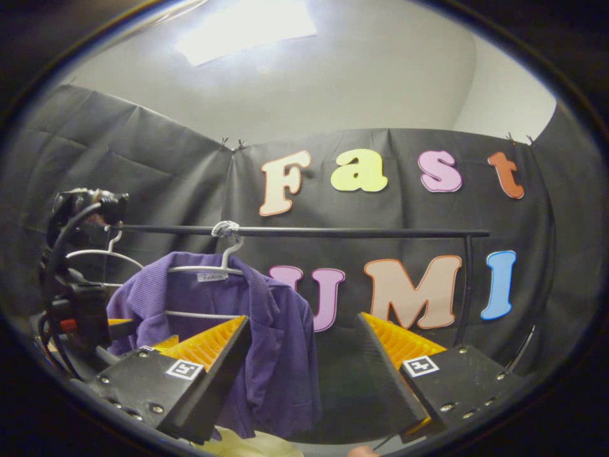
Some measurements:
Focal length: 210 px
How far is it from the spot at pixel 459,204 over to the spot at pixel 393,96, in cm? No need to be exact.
approximately 88 cm
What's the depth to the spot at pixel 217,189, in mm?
approximately 1001 mm
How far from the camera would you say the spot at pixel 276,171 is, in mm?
approximately 958 mm
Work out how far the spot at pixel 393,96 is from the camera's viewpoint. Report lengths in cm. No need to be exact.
approximately 91 cm
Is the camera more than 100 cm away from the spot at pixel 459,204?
no
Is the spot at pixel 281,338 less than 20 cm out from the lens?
no
